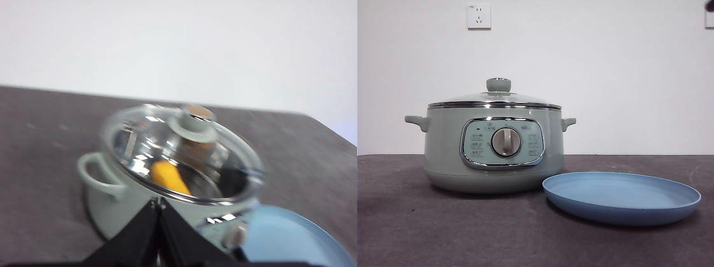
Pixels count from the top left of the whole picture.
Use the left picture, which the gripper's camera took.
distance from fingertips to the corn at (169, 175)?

Approximately 28.9 cm.

